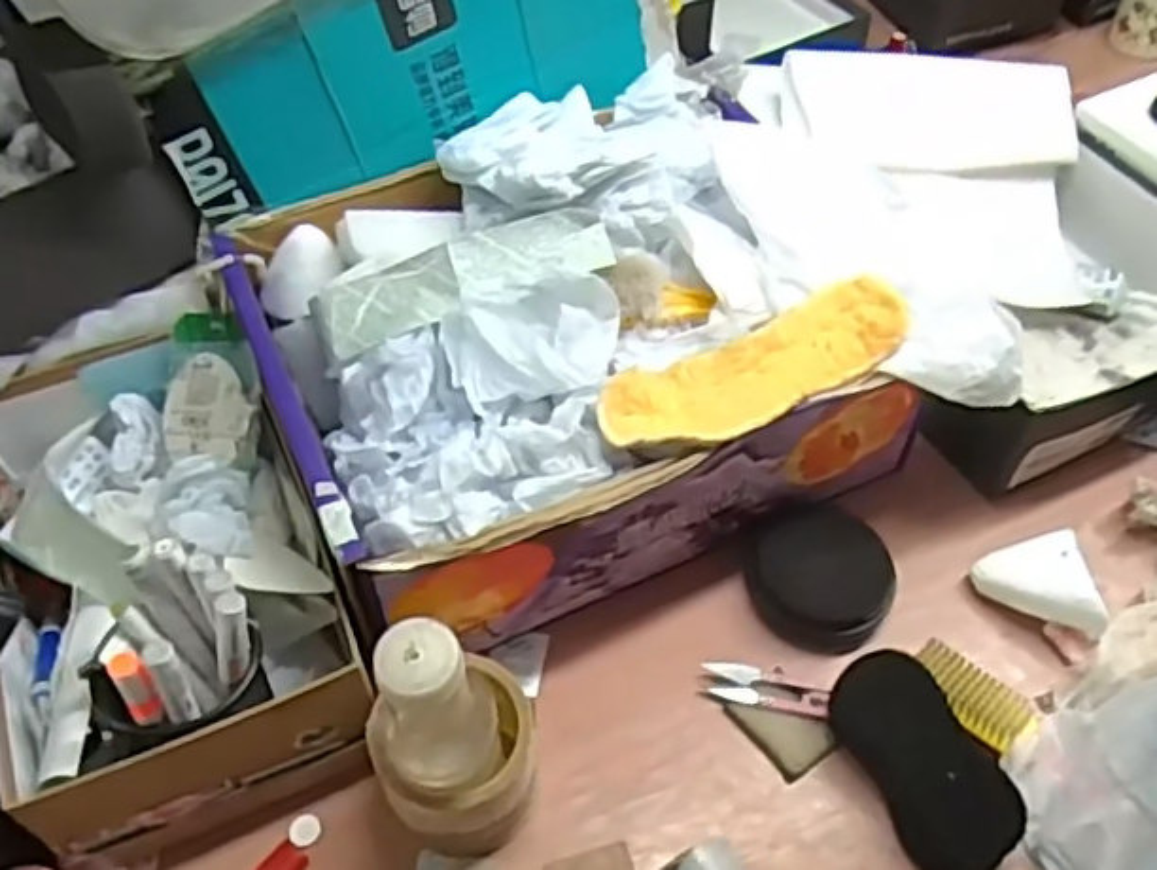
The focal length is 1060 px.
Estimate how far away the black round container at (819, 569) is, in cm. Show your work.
Opposite edges: (743, 579), (896, 579)
Actual size ≈ 10.1 cm
Size in the image = 896 - 743 = 153 px
Distance = focal length × actual size / size in the image = 1060 × 10.1 / 153 = 70.0 cm
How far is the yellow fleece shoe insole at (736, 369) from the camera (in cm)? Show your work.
Opposite edges: (603, 437), (906, 309)
Actual size ≈ 19.6 cm
Size in the image = √((906 - 603)² + (437 - 309)²) = 329 px
Distance = focal length × actual size / size in the image = 1060 × 19.6 / 329 = 63.1 cm
